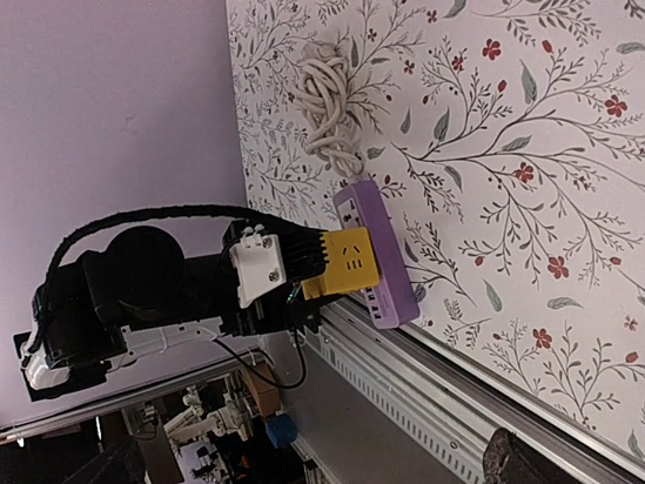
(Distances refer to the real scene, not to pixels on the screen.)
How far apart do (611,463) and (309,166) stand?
19.42 inches

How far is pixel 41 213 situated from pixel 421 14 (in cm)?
70.4

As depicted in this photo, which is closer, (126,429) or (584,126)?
(584,126)

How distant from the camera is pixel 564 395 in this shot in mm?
271

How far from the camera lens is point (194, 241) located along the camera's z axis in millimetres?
815

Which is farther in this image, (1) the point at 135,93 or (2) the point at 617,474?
(1) the point at 135,93

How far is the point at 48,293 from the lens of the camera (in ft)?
0.903

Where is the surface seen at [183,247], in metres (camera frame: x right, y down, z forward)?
(-0.290, 0.010, 0.806)

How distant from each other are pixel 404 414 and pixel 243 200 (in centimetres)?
55.0

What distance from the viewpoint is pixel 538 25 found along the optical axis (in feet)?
0.726

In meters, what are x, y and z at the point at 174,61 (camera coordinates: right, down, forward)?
(-0.281, -0.349, 0.683)

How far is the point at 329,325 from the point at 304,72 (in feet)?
1.227

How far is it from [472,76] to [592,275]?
6.87 inches

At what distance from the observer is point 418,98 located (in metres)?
0.342

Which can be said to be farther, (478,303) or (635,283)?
(478,303)

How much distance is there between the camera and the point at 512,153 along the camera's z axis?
0.901ft

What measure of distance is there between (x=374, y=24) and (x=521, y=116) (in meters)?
0.186

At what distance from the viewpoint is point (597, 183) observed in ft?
0.722

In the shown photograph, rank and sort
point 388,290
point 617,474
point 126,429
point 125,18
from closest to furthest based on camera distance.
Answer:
point 617,474 → point 388,290 → point 125,18 → point 126,429

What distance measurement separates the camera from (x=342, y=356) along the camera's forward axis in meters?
0.595

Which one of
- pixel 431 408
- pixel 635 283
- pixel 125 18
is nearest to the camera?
pixel 635 283

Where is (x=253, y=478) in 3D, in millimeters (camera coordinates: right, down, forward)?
(-655, 2270, 3353)

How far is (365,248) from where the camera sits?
395 mm
